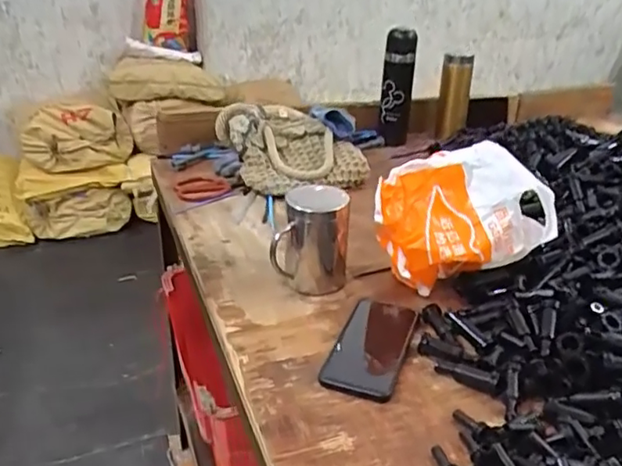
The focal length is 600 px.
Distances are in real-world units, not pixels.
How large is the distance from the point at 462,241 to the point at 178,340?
67.0cm

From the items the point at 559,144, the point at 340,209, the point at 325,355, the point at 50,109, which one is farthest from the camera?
the point at 50,109

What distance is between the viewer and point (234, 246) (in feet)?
2.77

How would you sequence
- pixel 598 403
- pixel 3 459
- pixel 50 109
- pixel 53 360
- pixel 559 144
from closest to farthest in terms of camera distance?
pixel 598 403 < pixel 559 144 < pixel 3 459 < pixel 53 360 < pixel 50 109

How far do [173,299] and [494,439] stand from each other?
29.59 inches

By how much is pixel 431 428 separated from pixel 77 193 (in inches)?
77.24

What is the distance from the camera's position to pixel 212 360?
1.13 metres

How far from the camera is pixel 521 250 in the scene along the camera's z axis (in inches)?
27.79

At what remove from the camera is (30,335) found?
1.76 m

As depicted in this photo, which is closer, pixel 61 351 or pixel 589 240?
pixel 589 240

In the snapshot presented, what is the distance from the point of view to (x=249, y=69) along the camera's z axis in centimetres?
258.4

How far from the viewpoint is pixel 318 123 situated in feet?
3.59

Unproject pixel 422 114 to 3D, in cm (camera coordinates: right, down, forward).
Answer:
(23.8, -25.2, 126.8)

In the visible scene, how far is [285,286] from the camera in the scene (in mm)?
746

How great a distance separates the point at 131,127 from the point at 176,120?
3.968ft

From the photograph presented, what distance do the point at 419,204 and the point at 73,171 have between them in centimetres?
180.7

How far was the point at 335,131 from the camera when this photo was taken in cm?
106.4

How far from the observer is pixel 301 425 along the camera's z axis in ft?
1.81

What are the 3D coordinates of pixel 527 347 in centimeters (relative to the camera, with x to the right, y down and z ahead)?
(22.7, 12.0, 62.7)

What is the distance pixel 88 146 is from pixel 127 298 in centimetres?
59.7

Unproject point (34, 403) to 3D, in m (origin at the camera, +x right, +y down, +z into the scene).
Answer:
(-0.745, 0.457, 1.592)

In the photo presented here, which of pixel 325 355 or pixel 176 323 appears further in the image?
pixel 176 323
